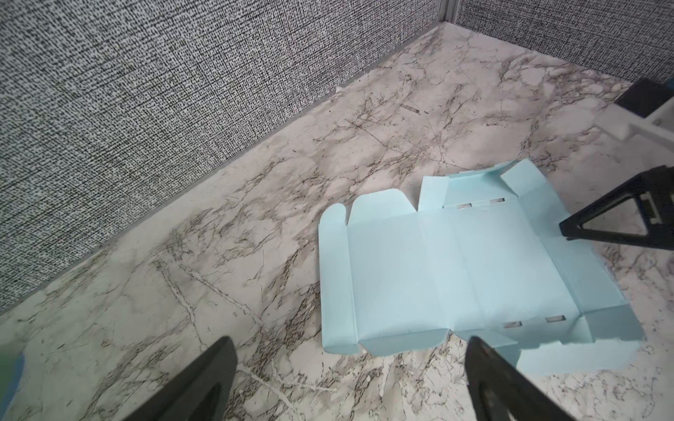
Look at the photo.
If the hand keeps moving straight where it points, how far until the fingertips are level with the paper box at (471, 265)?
About 170 mm
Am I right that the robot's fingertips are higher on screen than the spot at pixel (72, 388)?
Yes
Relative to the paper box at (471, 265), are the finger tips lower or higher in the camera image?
Lower
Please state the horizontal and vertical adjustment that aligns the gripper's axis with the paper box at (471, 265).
Right by 155 mm / down by 92 mm
